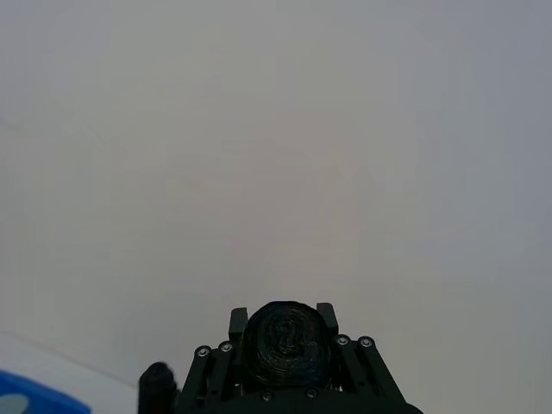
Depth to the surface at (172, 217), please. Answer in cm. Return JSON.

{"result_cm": 48.3}

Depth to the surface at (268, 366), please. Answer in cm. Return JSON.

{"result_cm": 12.8}

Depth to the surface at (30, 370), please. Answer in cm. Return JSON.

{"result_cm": 56.2}

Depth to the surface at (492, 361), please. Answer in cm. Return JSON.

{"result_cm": 36.0}

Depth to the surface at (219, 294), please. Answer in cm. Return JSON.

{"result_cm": 47.2}

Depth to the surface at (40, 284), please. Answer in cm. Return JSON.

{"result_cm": 59.8}

